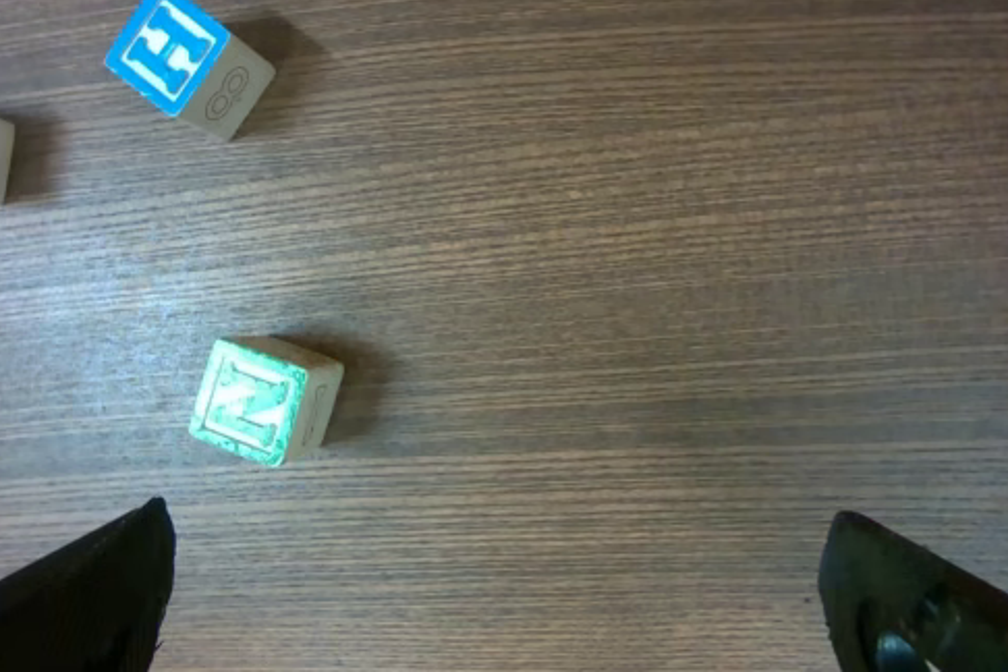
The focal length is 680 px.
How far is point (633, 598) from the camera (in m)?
0.20
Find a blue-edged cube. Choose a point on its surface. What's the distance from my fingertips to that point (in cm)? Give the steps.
Where the fingertips would meet: pixel (496, 543), depth ≈ 9.5 cm
Blue-edged cube: pixel (179, 57), depth ≈ 19.2 cm
Forward = object depth - fingertip depth = 19.2 - 9.5 = 9.7 cm
Right of the fingertips ≈ -9.1 cm
Down from the fingertips ≈ -10.4 cm
Straight-line distance = √(forward² + right² + down²) = √(9.7² + (-9.1)² + (-10.4)²) = 16.9 cm
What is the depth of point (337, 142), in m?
0.22
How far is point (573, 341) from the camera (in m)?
0.21
